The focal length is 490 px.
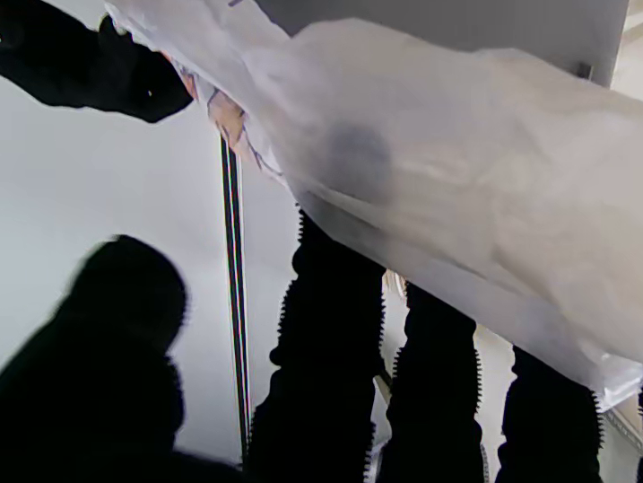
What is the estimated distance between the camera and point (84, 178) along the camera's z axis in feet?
2.94

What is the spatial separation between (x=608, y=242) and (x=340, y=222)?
56mm

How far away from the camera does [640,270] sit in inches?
3.71

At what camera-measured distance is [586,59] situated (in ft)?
0.65

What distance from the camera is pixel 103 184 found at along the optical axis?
90.9 centimetres

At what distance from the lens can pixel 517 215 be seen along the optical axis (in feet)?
0.32

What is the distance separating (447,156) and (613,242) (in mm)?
40

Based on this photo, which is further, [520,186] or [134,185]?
[134,185]

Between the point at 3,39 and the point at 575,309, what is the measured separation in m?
0.42

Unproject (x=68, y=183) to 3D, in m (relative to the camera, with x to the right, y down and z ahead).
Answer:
(-0.429, -0.100, 0.894)

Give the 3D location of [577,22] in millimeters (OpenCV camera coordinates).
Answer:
(106, -91, 191)

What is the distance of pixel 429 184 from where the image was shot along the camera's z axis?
0.321 ft

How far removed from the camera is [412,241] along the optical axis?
99 mm

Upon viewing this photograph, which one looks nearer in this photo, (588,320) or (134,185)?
(588,320)

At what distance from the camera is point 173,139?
908 millimetres

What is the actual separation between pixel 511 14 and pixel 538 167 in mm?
116

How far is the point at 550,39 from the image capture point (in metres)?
0.19

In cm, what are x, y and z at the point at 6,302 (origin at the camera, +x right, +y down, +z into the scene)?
(-56.1, 10.9, 95.1)

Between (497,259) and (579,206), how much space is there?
0.02m
